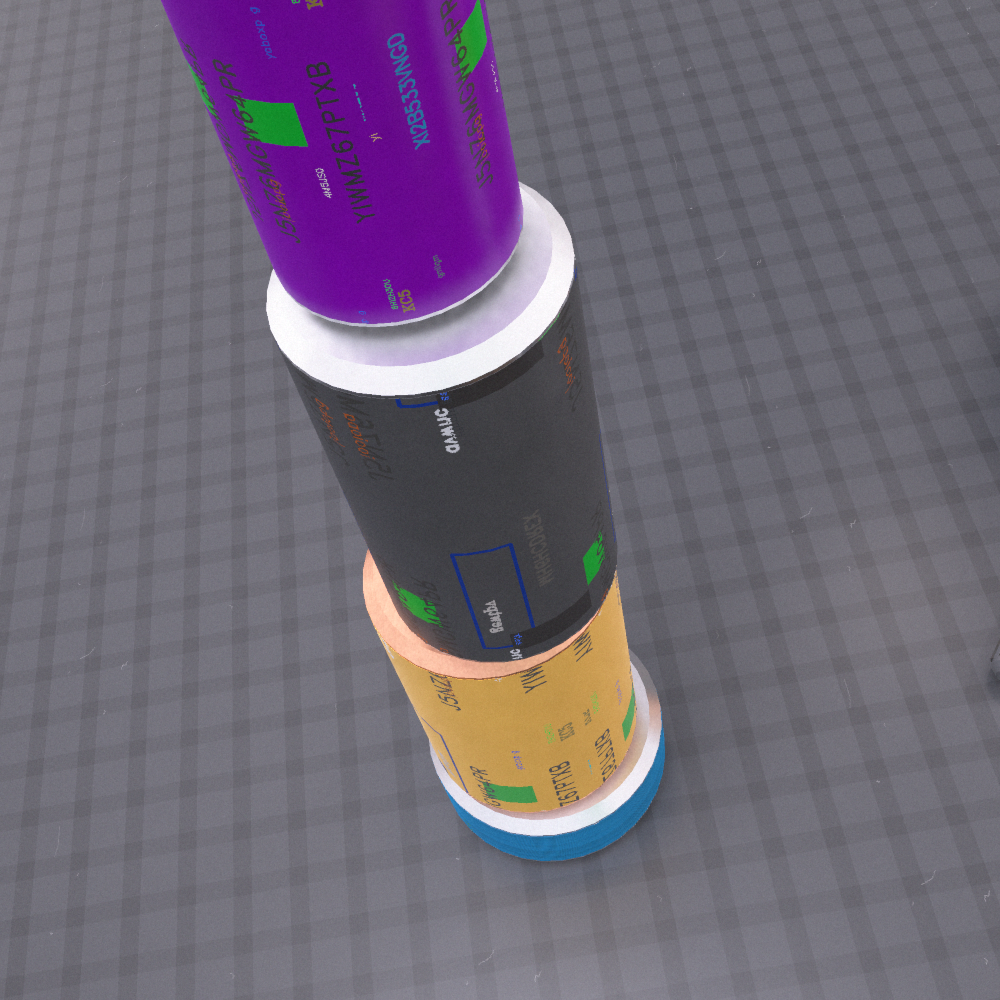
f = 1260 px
the point at 536,369–the point at 70,547 distance (mm): 382
range to the can seen at 471,451 (mm): 263
deeper of the point at 684,791 and the point at 70,547: point at 70,547
the point at 536,369 distance from viewpoint (mm): 255
which nearer the point at 755,364 vs the point at 553,723: point at 553,723
the point at 356,343/the point at 452,903 farther from lens: point at 452,903
